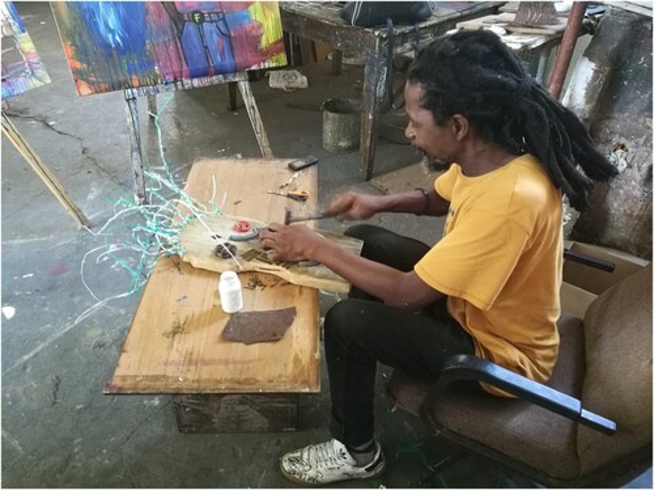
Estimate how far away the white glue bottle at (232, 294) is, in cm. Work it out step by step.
Opposite edges: (226, 271), (234, 313)
Actual span across the view ~ 11.4 cm
Span in the image = sqrt((234 - 226)**2 + (313 - 271)**2) = 43 px
Focal length ~ 480 px
Distance from the camera = focal length * actual span / span in the image = 480 * 11.4 / 43 = 127.3 cm
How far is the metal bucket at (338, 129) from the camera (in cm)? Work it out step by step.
Opposite edges: (340, 98), (340, 153)
Actual span across the view ~ 37.7 cm
Span in the image = 153 - 98 = 55 px
Distance from the camera = focal length * actual span / span in the image = 480 * 37.7 / 55 = 329.0 cm
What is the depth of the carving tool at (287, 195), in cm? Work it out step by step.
Opposite edges: (268, 193), (308, 195)
Actual span across the view ~ 14.5 cm
Span in the image = sqrt((308 - 268)**2 + (195 - 193)**2) = 40 px
Distance from the camera = focal length * actual span / span in the image = 480 * 14.5 / 40 = 174.0 cm
